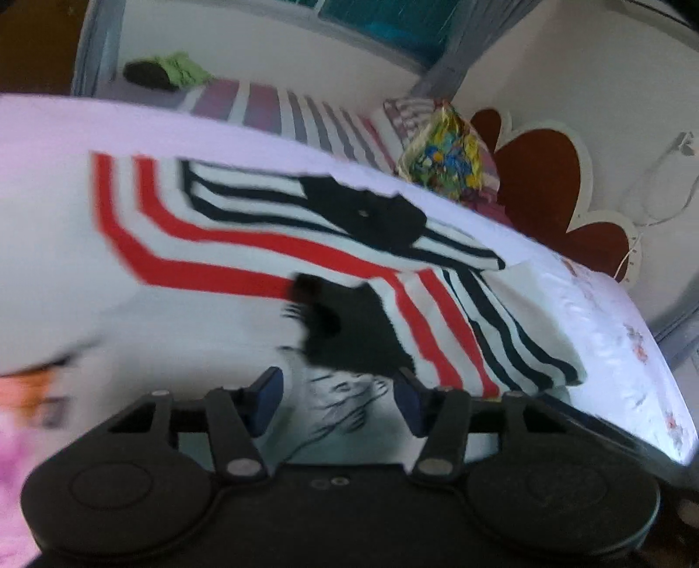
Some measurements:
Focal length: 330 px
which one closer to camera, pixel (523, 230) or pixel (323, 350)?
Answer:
pixel (323, 350)
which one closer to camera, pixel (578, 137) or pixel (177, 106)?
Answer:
pixel (177, 106)
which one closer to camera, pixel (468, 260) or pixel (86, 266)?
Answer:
pixel (86, 266)
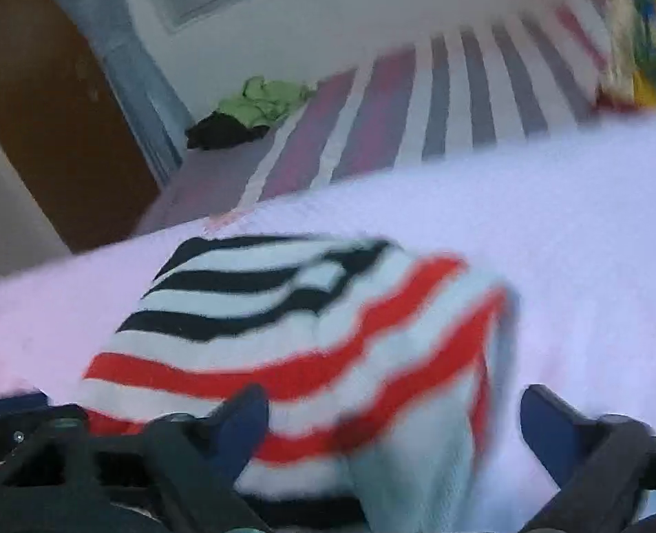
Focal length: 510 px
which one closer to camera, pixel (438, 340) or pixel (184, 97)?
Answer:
pixel (438, 340)
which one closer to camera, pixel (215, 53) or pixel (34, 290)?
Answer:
pixel (34, 290)
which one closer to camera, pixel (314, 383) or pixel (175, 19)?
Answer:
pixel (314, 383)
